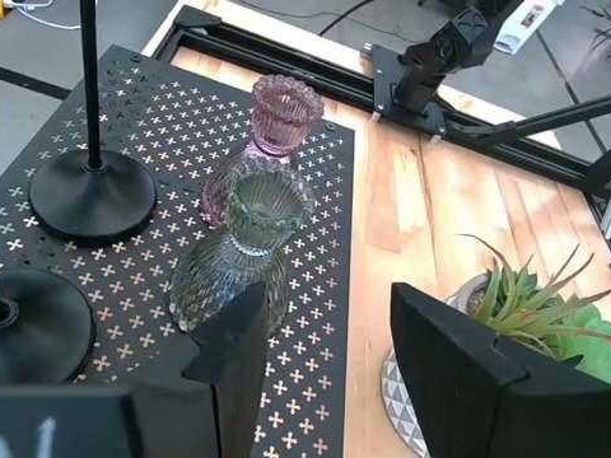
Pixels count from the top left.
The range from the camera to the spot at pixel (399, 277) is 0.473 m.
The spot at pixel (119, 300) and the spot at pixel (15, 291) sit about 0.047 m from each other.
The direct distance between the spot at pixel (266, 375) and the spot at pixel (399, 277) works out to 0.290 m.
